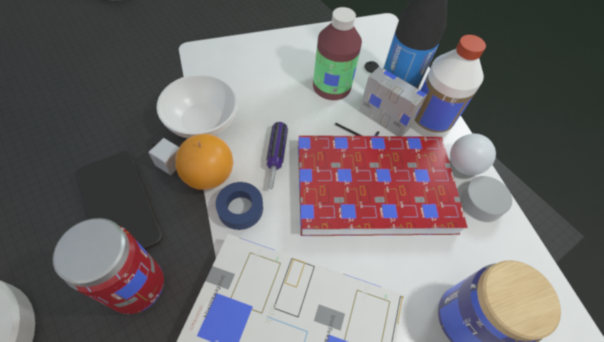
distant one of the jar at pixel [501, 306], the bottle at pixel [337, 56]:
bottle
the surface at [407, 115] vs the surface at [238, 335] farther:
surface at [407, 115]
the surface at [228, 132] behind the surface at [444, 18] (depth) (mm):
82
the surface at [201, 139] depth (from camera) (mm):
450
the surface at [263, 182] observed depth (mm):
497
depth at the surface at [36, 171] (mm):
488
